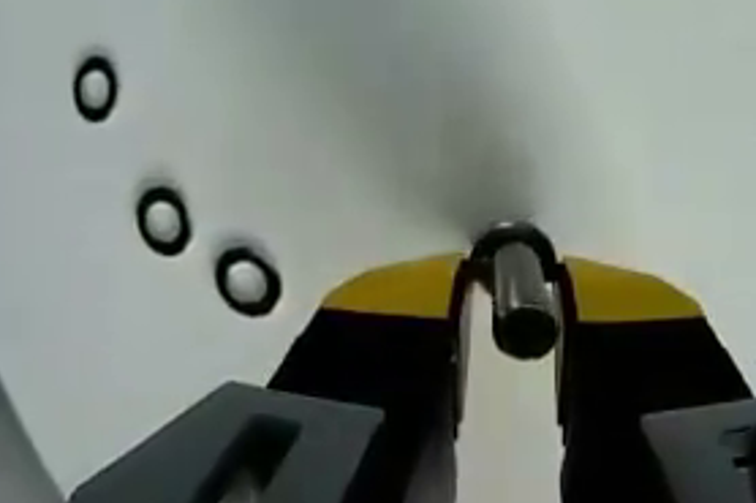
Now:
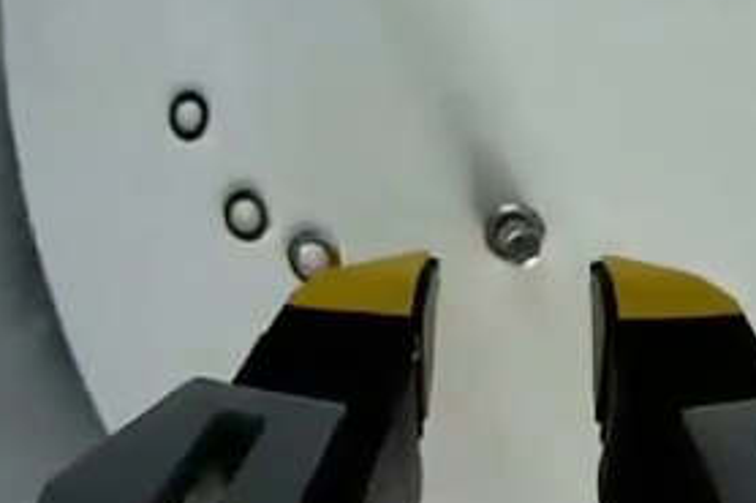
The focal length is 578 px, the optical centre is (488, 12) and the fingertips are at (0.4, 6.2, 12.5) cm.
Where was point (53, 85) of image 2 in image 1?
out of view
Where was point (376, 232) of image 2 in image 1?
[327, 250]
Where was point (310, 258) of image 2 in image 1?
[244, 279]
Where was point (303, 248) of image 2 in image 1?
[234, 267]
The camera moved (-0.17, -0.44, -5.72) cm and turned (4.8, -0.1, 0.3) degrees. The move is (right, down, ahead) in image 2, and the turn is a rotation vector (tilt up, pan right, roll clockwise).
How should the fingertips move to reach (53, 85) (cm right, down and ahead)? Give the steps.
In image 1: out of view, so can't triangulate
Estimated depth ≈ 20.1 cm
Right of the camera ≈ -19.3 cm
Down from the camera ≈ 3.2 cm
From the fingertips = (right, down, depth) − fingertips = (-19.3, 3.2, 20.1) − (0.4, 6.2, 12.5) = (-19.7, -3.0, 7.6) cm
If I closed now, would that point be between the fingertips? no
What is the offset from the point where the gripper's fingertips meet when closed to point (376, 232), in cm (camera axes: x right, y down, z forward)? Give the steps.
In image 1: (327, 250)
Lens distortion: large, but it has little effect on this depth
Corrected for the turn = (327, 250) rotated by (-4.8, 0.1, -0.3) degrees = (323, 310)
Shift in y = 310 − 232 = 78 px
Pixels from centre = 310 − 12 = 298 px
Depth = (focal length × move down − pixels from centre × move ahead) ÷ shift = (578 × (-0.44) − 298 × (-5.72)) ÷ 78 = (-254.32 − (-1704.56)) ÷ 78 = 1450.24 ÷ 78 = 18.6 cm
Right of the camera ≈ -3.9 cm
Down from the camera ≈ 7.6 cm
From the fingertips = (right, down, depth) − fingertips = (-3.9, 7.6, 18.6) − (0.4, 6.2, 12.5) = (-4.3, 1.4, 6.1) cm
If I closed now, would that point be between the fingertips? no
